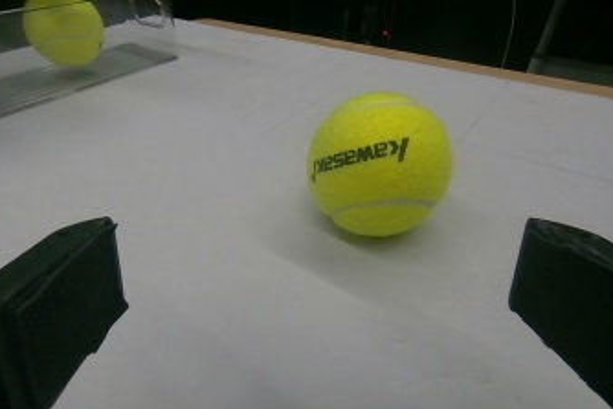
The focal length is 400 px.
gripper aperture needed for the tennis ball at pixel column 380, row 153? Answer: 59 millimeters
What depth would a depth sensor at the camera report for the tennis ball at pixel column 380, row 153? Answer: 158 millimeters
